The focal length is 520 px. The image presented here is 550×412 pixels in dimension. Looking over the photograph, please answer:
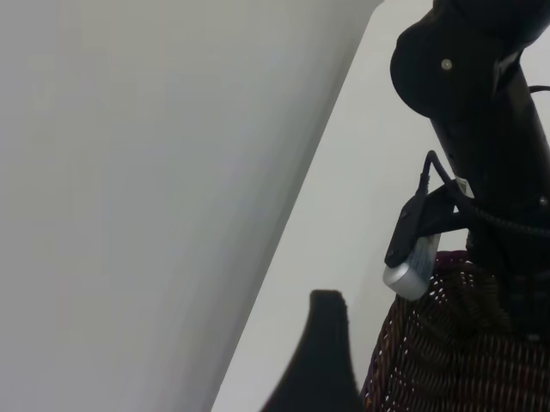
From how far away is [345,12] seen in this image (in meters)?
0.878

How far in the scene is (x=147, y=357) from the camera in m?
0.657

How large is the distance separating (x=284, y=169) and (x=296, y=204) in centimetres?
6.5

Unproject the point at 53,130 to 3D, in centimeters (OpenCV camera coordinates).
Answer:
(-22.3, -8.1, 52.0)

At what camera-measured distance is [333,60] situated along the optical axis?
876mm

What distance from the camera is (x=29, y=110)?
0.500 meters

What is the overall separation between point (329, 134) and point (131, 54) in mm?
339

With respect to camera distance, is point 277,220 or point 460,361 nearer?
point 460,361

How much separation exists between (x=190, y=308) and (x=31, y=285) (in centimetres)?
22.4

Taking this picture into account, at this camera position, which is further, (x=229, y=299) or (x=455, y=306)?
(x=229, y=299)

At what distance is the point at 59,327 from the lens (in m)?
0.557

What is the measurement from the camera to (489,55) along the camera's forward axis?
0.279 m

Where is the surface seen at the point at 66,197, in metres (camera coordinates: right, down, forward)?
(-0.219, -0.015, 0.542)

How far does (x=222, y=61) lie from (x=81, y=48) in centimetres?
19.7

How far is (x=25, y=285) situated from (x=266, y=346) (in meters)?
0.314

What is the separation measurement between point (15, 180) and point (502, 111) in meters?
0.425

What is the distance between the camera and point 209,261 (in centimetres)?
71.9

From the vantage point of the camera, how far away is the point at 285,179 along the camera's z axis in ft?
2.713

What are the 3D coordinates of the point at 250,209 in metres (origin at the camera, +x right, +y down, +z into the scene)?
(-0.045, -0.005, 0.772)

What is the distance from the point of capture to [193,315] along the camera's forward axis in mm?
711
